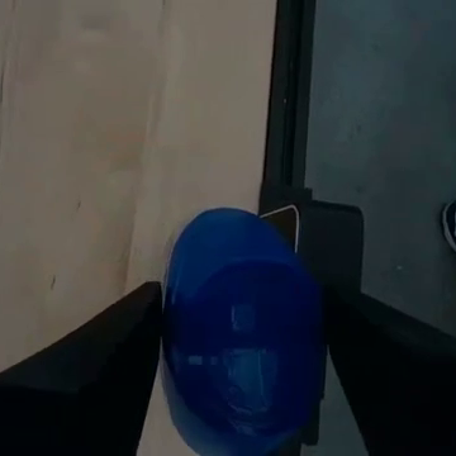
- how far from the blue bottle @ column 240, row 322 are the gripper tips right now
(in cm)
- It's 1.6 centimetres.
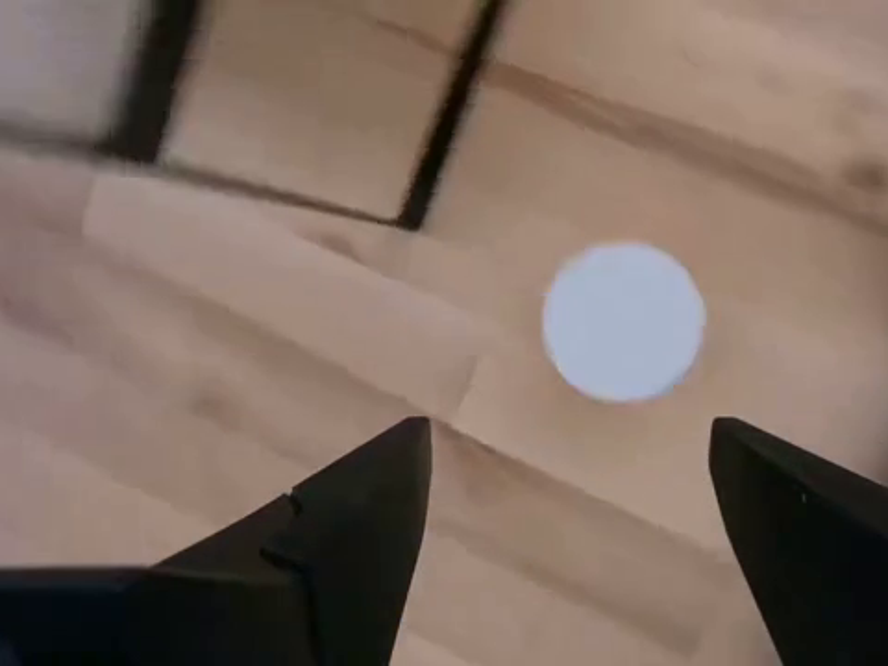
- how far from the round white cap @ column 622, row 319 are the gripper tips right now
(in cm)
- It's 6.4 centimetres.
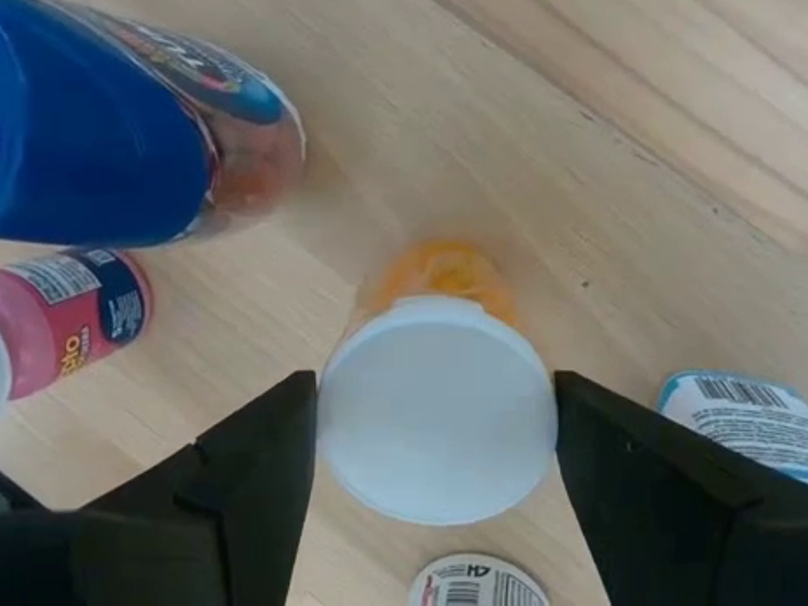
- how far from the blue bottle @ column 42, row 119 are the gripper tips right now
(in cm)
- It's 8.2 centimetres.
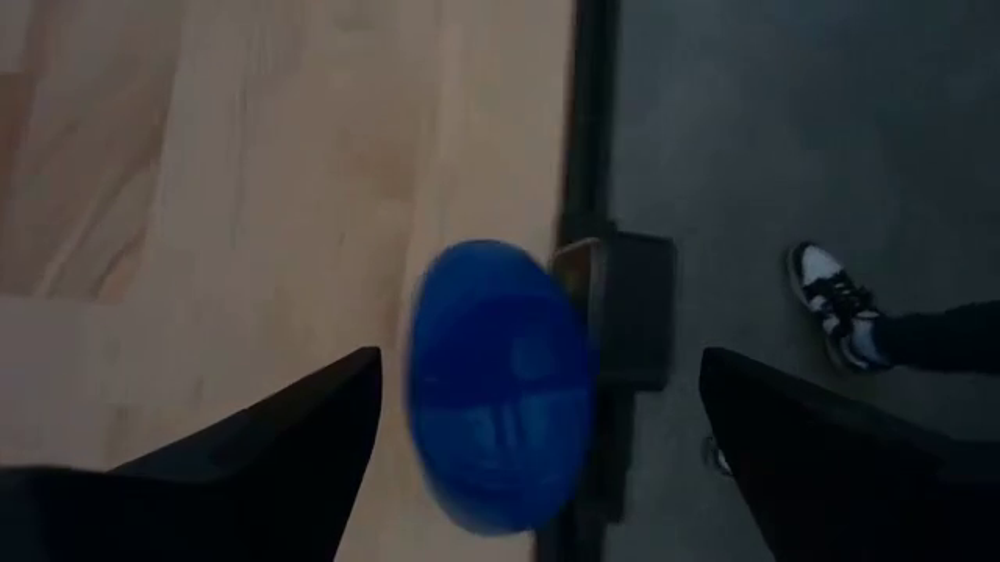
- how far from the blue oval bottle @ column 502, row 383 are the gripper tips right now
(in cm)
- It's 1.1 centimetres.
